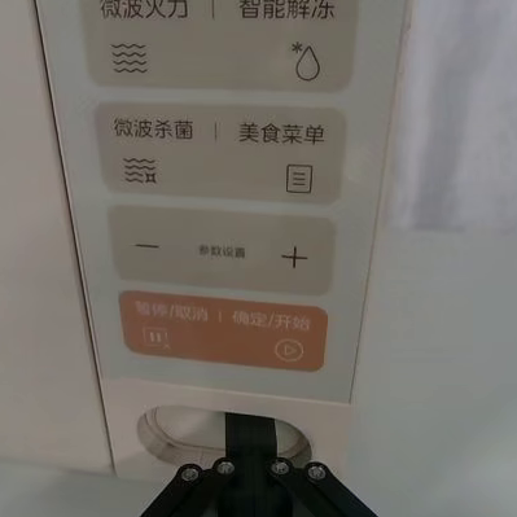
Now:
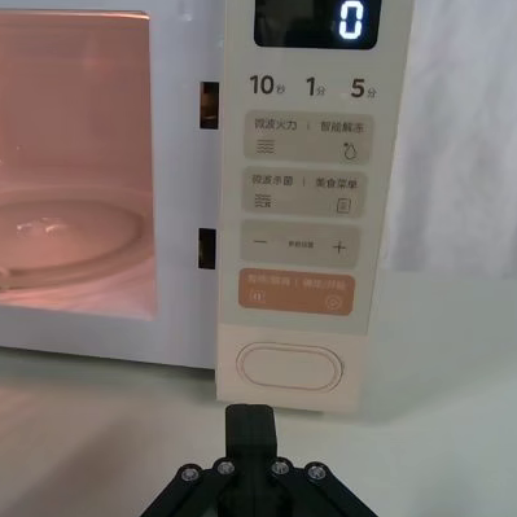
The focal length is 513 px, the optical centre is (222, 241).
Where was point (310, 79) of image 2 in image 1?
out of view
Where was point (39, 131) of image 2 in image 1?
out of view
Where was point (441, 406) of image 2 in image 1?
[474, 468]
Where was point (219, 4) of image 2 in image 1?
out of view
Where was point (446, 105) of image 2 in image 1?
[491, 0]
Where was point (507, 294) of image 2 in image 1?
out of view
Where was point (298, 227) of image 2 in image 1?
[214, 220]
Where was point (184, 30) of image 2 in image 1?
out of view
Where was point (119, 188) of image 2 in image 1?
hidden
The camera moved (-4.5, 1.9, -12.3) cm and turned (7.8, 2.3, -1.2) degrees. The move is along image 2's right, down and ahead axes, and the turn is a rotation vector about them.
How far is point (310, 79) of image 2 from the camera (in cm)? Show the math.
Same point in image 1: out of view, so can't triangulate
Depth by eye ~ 22.6 cm
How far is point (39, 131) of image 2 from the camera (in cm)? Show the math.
Same point in image 1: out of view, so can't triangulate
Depth by eye ~ 57.8 cm
